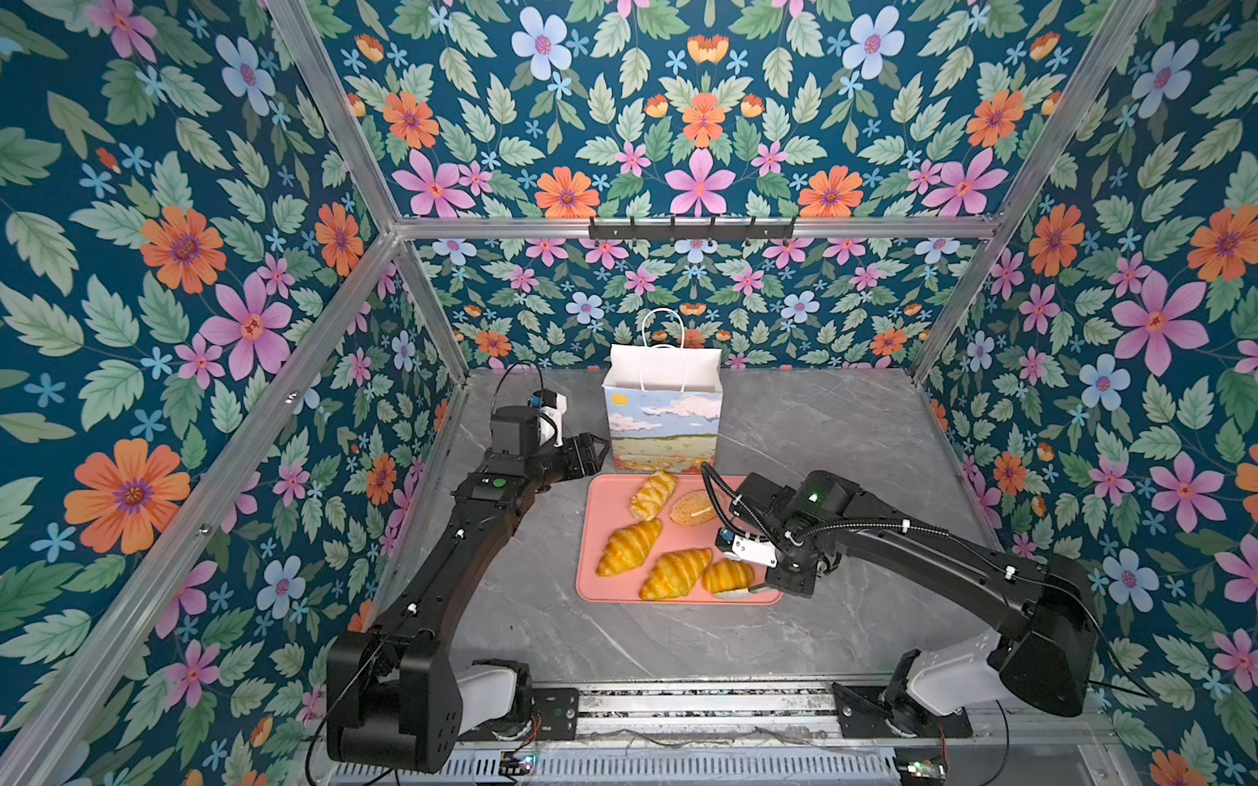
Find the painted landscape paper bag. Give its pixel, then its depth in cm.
(664, 402), 85.5 cm
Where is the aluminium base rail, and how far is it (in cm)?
(1007, 748), 70.3 cm
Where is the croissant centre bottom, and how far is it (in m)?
(675, 574), 0.855 m
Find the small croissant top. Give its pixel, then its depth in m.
(658, 486), 0.972 m
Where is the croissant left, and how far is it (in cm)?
(628, 547), 88.5 cm
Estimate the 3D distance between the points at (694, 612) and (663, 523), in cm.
17.7
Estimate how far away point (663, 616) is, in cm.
85.7
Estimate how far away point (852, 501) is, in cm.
53.3
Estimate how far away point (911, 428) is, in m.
1.117
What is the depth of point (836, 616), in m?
0.861
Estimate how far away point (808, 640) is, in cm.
83.1
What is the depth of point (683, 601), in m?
0.855
